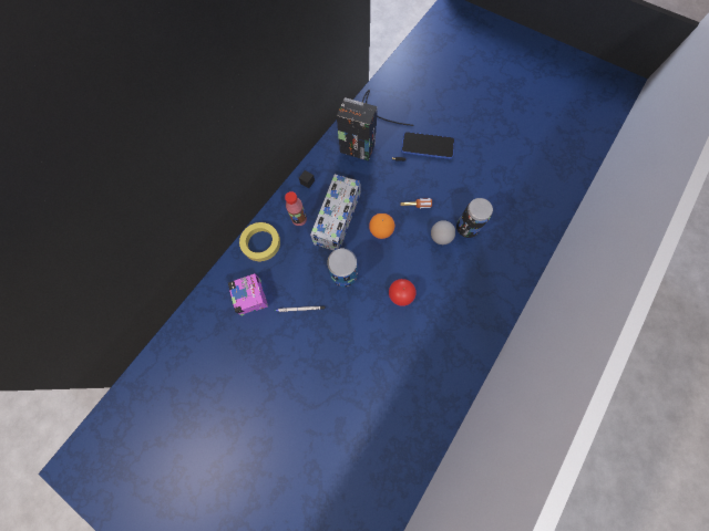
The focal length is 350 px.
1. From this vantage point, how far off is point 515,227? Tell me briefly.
About 1.000 meters.
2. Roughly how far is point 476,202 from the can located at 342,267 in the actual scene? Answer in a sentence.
It's about 0.381 meters.
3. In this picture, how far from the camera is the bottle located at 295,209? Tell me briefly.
Maybe 0.925 meters.
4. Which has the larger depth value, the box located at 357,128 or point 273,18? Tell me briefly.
Looks like point 273,18.
